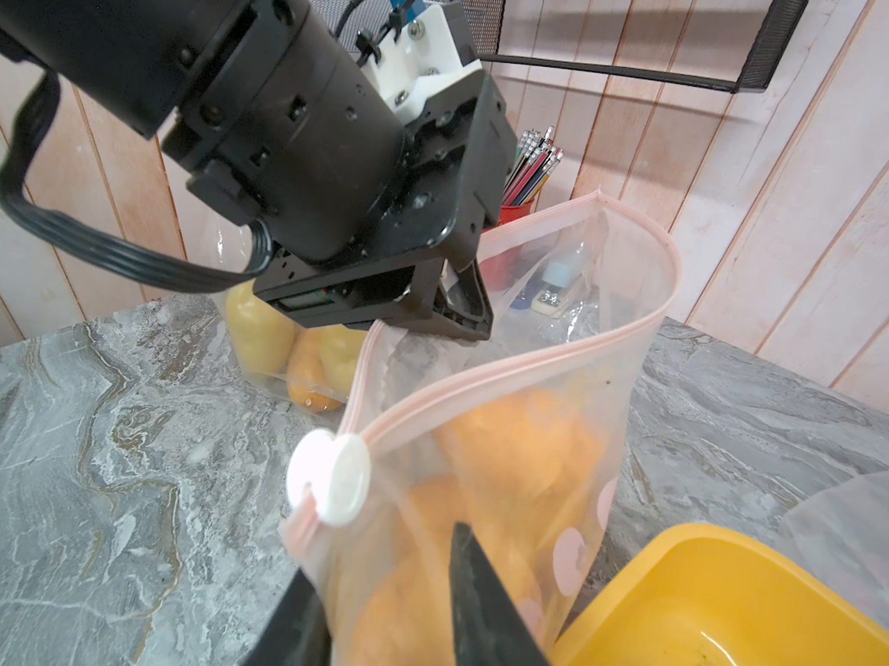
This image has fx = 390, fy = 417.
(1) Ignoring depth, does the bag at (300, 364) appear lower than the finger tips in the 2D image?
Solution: No.
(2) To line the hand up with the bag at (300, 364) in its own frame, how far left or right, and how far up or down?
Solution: To center the bag at (300, 364) on the tool axis, the gripper moves 0.083 m to the left and 0.086 m down.
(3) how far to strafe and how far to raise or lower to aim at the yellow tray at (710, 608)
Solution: I'd say 0.185 m to the right and 0.157 m down.
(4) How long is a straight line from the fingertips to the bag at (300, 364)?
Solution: Around 0.246 m, I'd say.
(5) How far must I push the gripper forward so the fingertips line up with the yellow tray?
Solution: Approximately 0.077 m.
